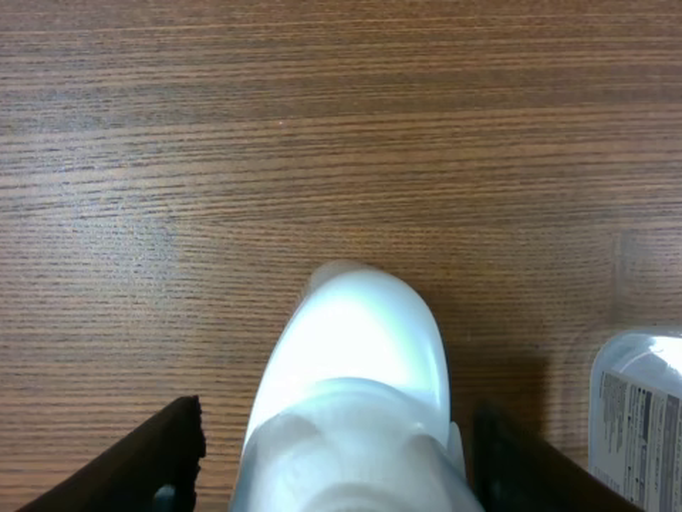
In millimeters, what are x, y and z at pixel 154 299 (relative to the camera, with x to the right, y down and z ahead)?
(-66, 15, 163)

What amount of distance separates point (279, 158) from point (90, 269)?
0.255 feet

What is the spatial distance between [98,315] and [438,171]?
0.132 metres

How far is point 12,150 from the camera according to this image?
0.528 feet

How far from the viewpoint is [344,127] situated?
0.166 metres

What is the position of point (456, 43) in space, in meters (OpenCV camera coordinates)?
(0.042, -0.077, 0.168)

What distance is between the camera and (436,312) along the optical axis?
0.168 meters

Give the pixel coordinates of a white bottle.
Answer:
(353, 354)

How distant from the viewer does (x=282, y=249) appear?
16.5cm

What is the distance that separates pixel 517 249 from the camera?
16.9cm

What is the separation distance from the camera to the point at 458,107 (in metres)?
0.168

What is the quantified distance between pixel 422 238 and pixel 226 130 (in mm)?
80

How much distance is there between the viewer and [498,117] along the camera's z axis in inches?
6.64

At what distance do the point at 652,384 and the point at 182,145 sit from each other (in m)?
0.169

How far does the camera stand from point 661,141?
17.2cm
